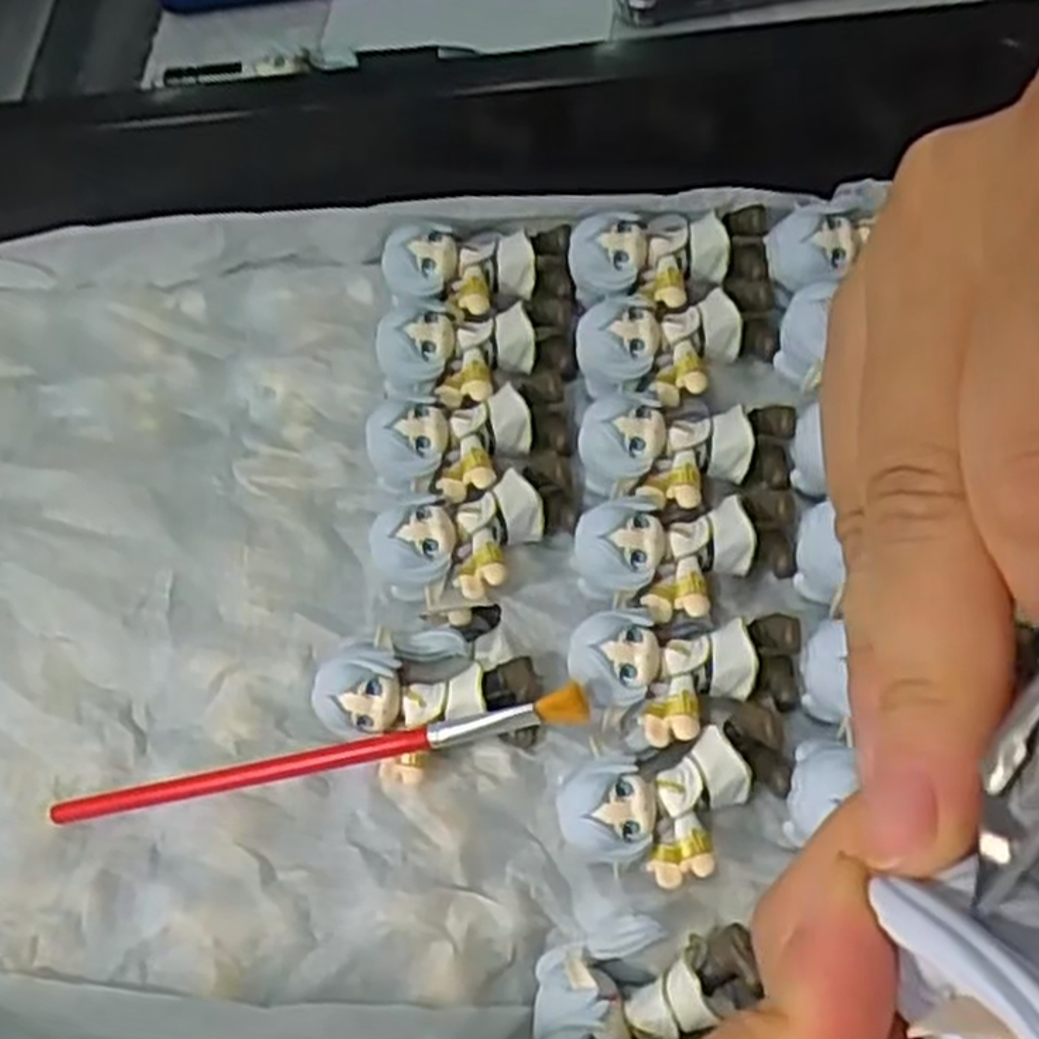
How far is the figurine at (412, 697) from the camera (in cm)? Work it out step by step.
Opposite edges: (346, 737), (500, 628)
Physical size across the line of sight ~ 5.4 cm
Apparent size = sqrt((500 - 346)**2 + (737 - 628)**2) = 189 px
Focal length ~ 1060 px
Depth = focal length * physical size / apparent size = 1060 * 5.4 / 189 = 30.3 cm
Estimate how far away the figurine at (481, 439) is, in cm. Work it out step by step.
Opposite edges: (367, 453), (572, 426)
Physical size across the line of sight ~ 6.4 cm
Apparent size = sqrt((572 - 367)**2 + (453 - 426)**2) = 207 px
Depth = focal length * physical size / apparent size = 1060 * 6.4 / 207 = 32.8 cm
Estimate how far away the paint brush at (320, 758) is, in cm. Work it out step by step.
Opposite edges: (49, 809), (587, 701)
Physical size across the line of sight ~ 15.5 cm
Apparent size = sqrt((587 - 49)**2 + (809 - 701)**2) = 549 px
Depth = focal length * physical size / apparent size = 1060 * 15.5 / 549 = 29.9 cm
